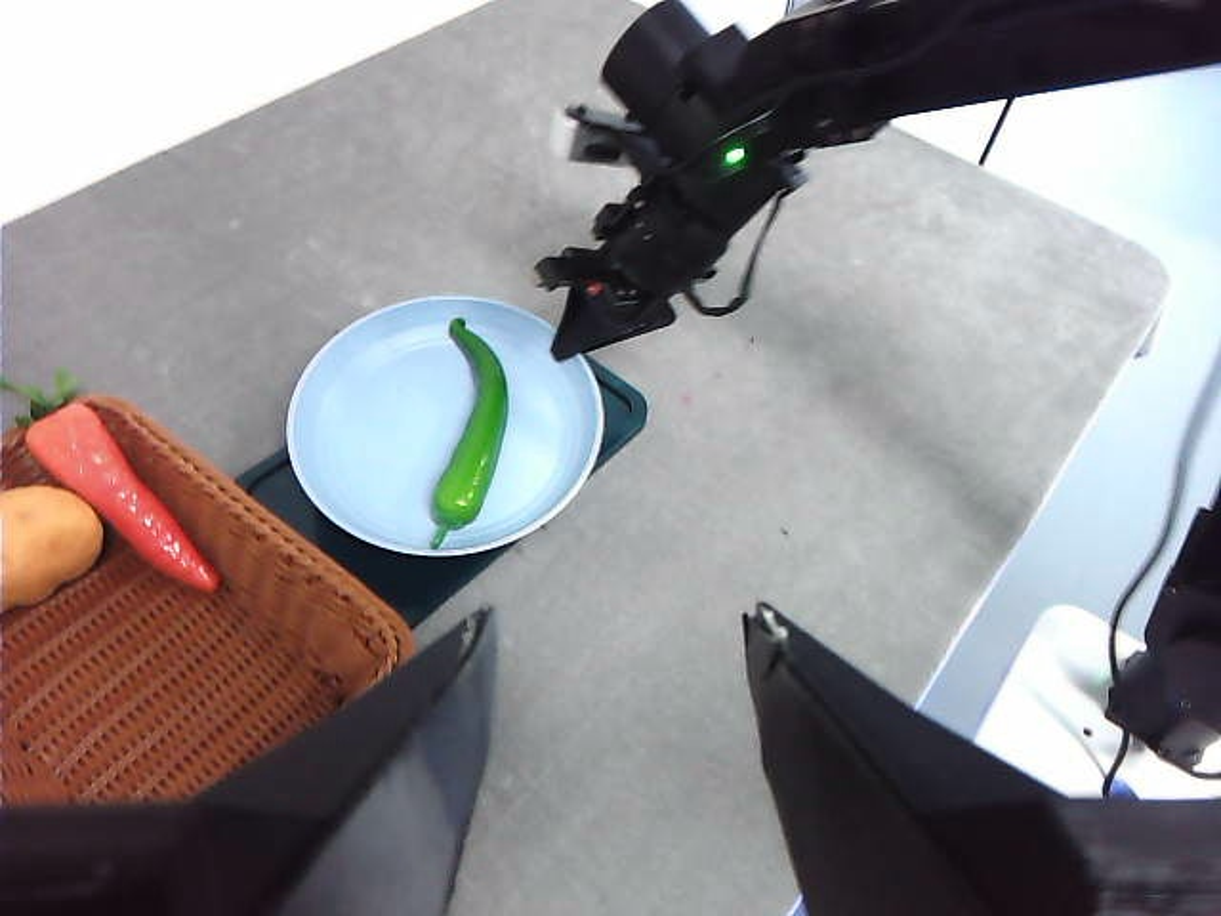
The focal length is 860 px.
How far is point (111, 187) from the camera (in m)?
0.75
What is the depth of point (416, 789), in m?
0.09
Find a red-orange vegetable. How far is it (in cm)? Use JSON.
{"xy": [124, 493], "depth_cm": 50.6}
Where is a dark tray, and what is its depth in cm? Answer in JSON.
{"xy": [620, 401], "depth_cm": 65.5}
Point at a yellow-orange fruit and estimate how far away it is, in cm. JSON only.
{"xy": [39, 544], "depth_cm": 47.5}
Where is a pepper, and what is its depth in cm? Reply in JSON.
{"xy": [472, 436], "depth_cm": 59.9}
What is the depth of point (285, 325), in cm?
67.7
